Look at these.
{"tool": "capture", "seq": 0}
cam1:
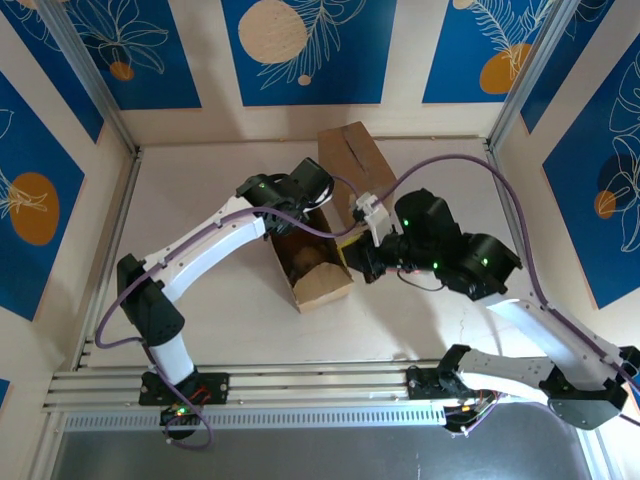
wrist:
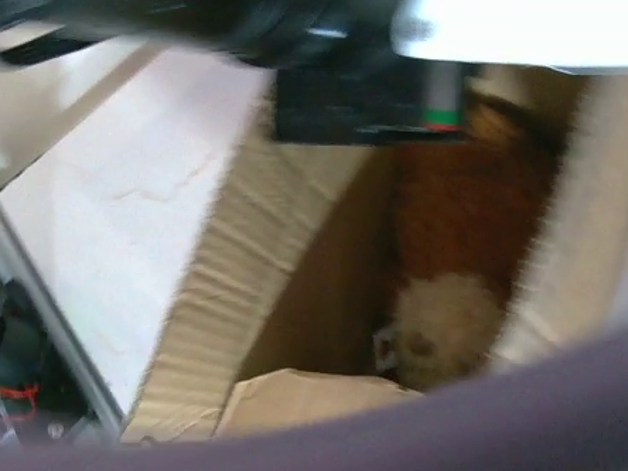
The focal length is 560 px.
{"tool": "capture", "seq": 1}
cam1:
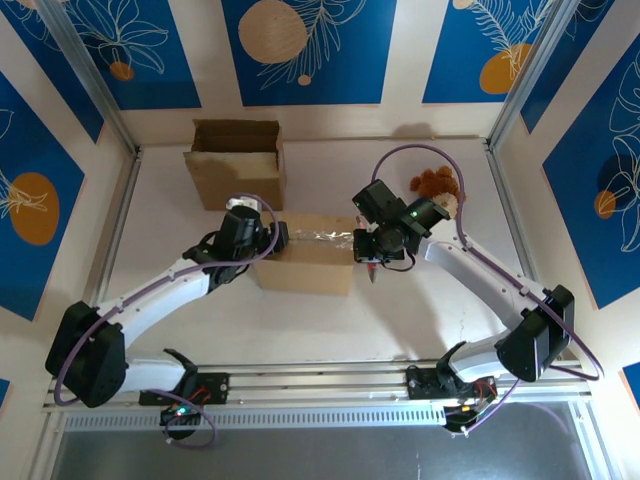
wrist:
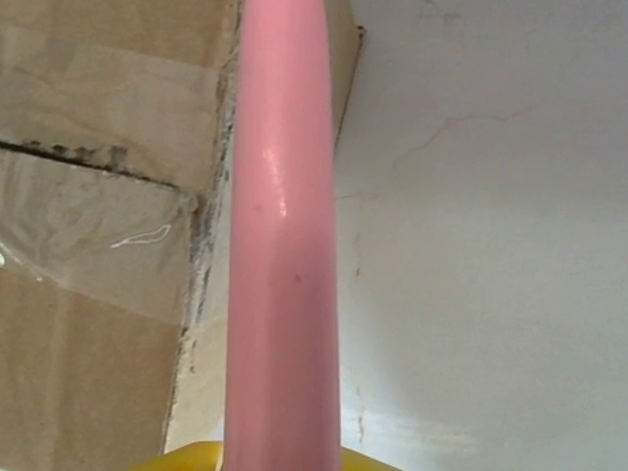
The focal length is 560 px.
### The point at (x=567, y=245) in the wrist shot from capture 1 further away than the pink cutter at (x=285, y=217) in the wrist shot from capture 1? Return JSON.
{"estimate": true}

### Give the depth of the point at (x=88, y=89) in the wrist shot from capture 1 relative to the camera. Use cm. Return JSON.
{"estimate_cm": 9.8}

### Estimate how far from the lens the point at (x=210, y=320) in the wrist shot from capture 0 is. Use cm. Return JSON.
{"estimate_cm": 24.4}

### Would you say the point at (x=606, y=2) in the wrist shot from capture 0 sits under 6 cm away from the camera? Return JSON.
{"estimate": false}

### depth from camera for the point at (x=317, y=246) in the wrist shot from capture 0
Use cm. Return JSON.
{"estimate_cm": 30.0}

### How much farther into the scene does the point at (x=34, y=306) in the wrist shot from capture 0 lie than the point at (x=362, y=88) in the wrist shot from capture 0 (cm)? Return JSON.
{"estimate_cm": 35.8}

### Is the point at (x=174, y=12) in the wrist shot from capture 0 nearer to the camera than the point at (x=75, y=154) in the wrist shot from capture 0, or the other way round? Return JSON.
{"estimate": "point at (x=174, y=12) in the wrist shot from capture 0"}

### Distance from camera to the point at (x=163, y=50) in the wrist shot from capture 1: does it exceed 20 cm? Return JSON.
{"estimate": false}

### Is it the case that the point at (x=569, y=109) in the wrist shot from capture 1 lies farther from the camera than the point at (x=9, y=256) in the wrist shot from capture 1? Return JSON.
{"estimate": true}

